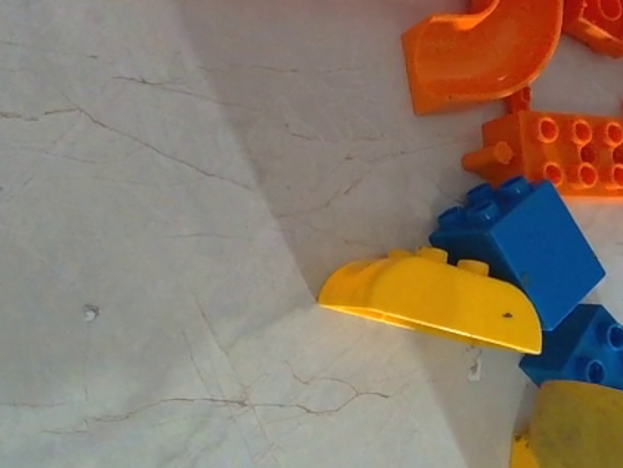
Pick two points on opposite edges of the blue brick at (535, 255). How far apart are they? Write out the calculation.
Real size ≈ 5.0 cm
Endpoints: (468, 193), (583, 299)
Size in pixels = √((583 - 468)² + (299 - 193)²) = 156 px
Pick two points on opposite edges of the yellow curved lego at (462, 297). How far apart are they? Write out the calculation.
Real size ≈ 6.3 cm
Endpoints: (338, 268), (538, 316)
Size in pixels = √((538 - 338)² + (316 - 268)²) = 206 px
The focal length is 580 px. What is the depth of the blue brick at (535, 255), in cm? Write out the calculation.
Depth = focal length · real size / size in pixels = 580 · 5.0 / 156 = 18.6 cm
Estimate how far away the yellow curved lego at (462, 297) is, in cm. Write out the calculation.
Depth = focal length · real size / size in pixels = 580 · 6.3 / 206 = 17.7 cm
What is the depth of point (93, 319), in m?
0.168
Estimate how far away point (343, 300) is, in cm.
17.7
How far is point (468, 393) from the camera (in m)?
0.205
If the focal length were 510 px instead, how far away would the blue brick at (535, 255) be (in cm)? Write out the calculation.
Depth = focal length · real size / size in pixels = 510 · 5.0 / 156 = 16.3 cm
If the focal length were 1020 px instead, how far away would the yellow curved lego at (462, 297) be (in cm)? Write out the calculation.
Depth = focal length · real size / size in pixels = 1020 · 6.3 / 206 = 31.2 cm
